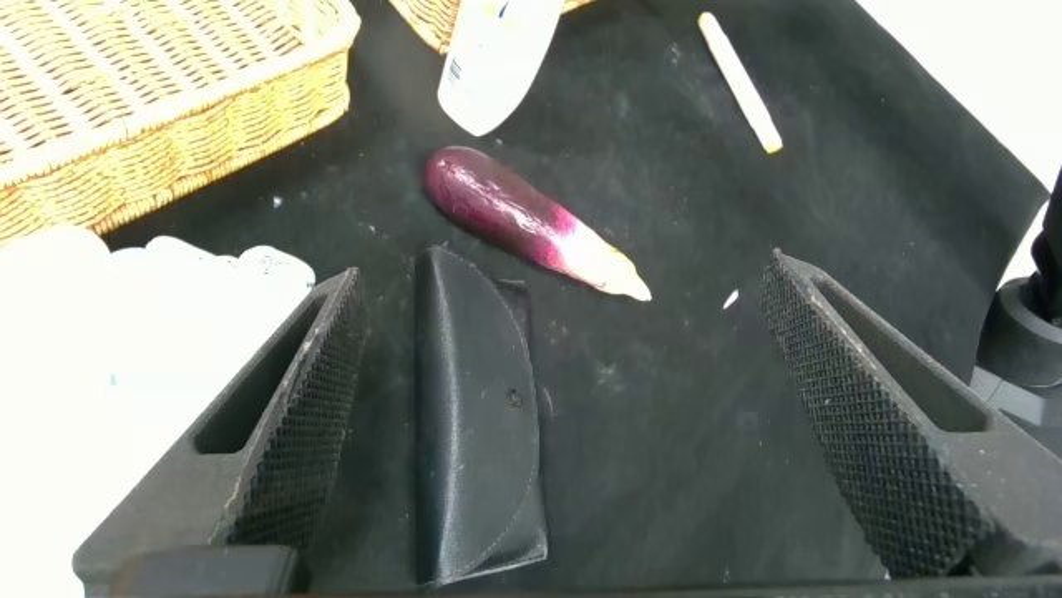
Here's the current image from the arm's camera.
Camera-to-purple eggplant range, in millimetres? 331
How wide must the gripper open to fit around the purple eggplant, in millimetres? 42
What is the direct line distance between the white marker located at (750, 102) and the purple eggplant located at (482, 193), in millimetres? 307
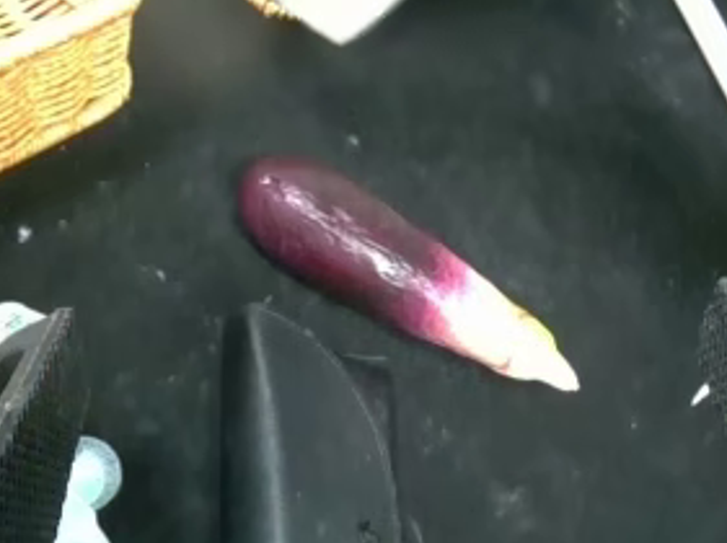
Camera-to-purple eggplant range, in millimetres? 345
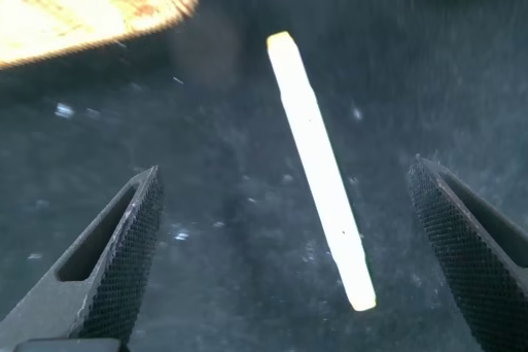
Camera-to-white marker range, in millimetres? 177
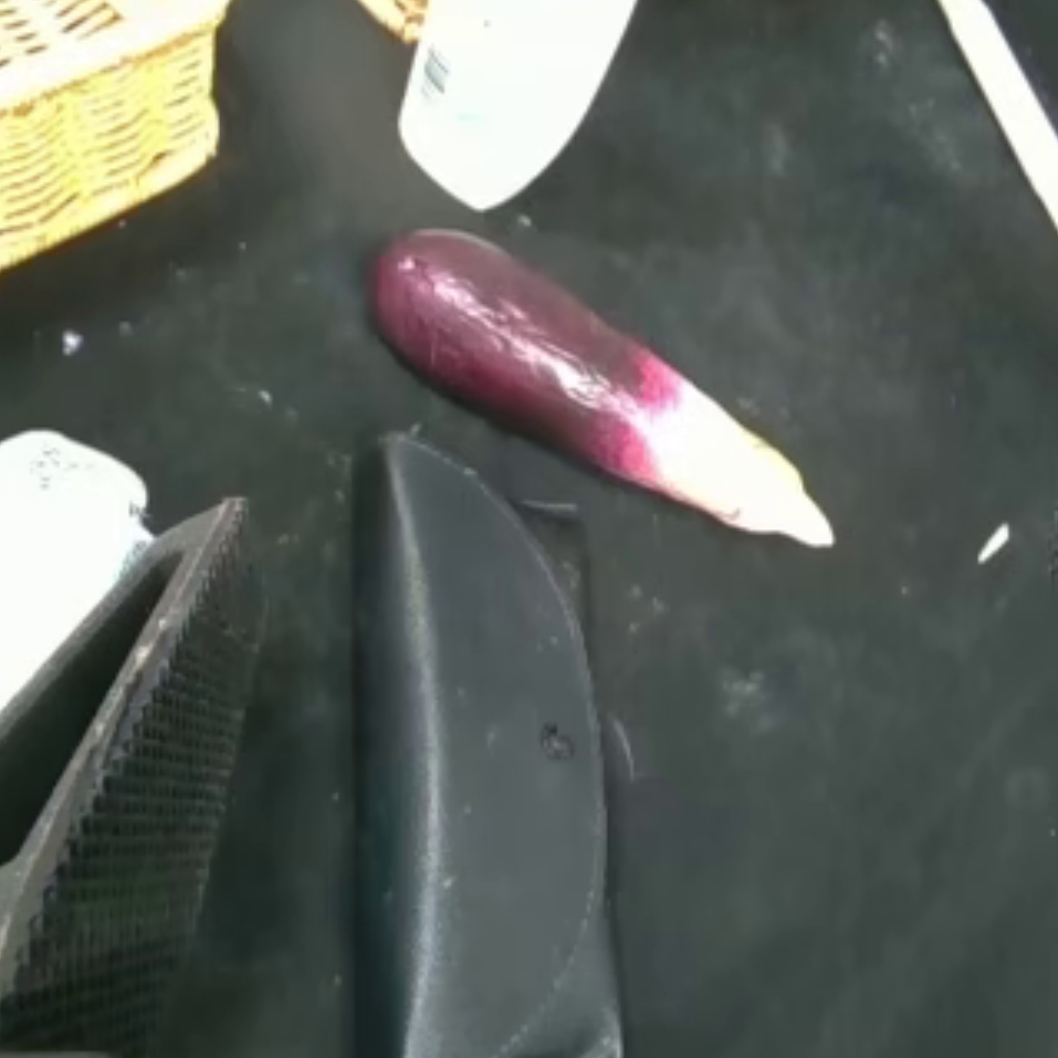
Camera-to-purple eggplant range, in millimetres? 323
